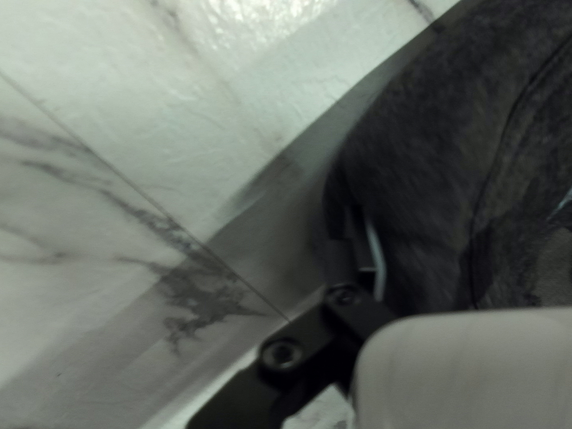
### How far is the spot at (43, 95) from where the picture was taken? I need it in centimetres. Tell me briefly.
The spot at (43, 95) appears at a camera distance of 12 centimetres.

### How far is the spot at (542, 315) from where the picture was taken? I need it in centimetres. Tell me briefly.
The spot at (542, 315) appears at a camera distance of 8 centimetres.

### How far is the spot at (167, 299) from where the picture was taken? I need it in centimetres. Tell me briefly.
The spot at (167, 299) appears at a camera distance of 20 centimetres.

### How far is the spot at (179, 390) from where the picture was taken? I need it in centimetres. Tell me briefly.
The spot at (179, 390) appears at a camera distance of 25 centimetres.

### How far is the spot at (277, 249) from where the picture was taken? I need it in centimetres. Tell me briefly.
The spot at (277, 249) appears at a camera distance of 22 centimetres.

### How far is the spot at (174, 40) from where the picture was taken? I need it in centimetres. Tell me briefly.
The spot at (174, 40) appears at a camera distance of 13 centimetres.

